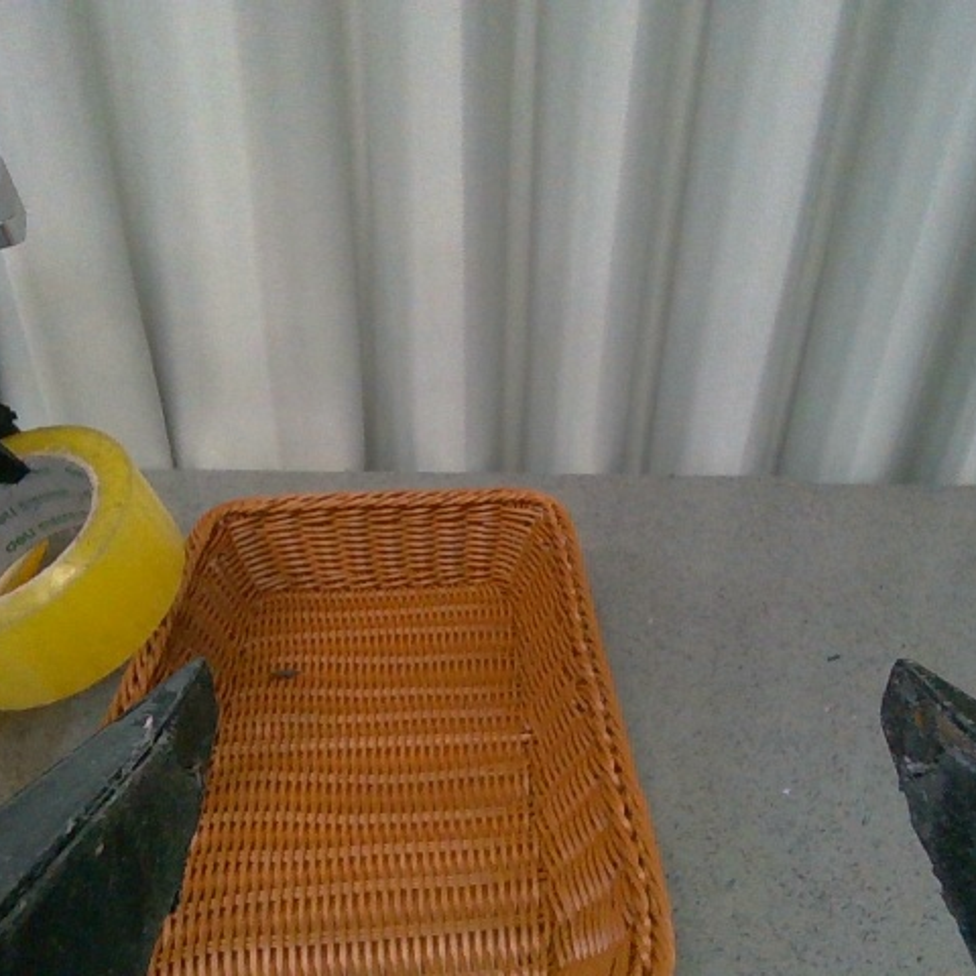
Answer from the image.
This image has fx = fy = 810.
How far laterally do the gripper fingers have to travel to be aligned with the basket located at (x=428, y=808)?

2.7 cm left.

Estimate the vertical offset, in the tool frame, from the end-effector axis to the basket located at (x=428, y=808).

25.8 cm down.

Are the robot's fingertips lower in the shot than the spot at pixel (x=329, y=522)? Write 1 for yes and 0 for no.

1.

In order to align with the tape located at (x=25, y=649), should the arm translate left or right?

Left.

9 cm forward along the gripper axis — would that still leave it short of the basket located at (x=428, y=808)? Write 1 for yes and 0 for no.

1

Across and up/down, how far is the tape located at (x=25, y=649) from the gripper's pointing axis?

16.6 cm left / 12.1 cm down.

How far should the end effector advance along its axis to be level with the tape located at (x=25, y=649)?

14.5 cm.

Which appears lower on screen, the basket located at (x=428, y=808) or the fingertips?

The basket located at (x=428, y=808).

